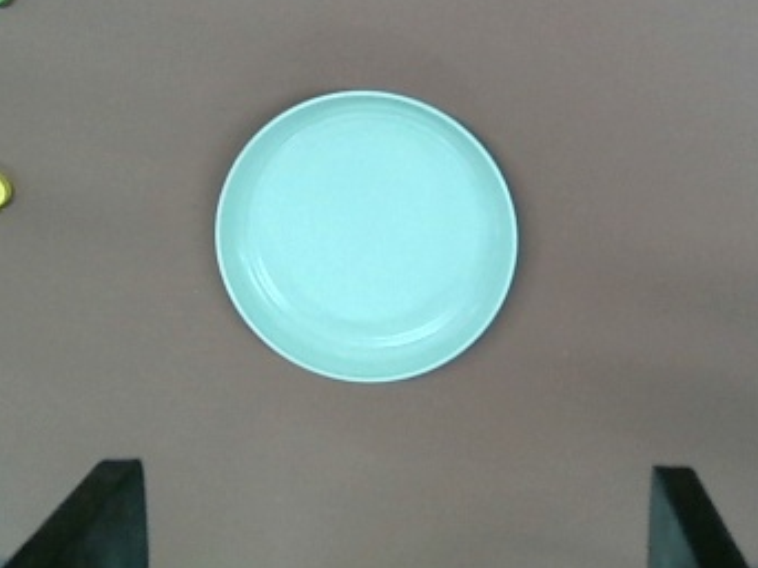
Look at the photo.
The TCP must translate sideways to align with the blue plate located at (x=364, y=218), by 5 cm left.
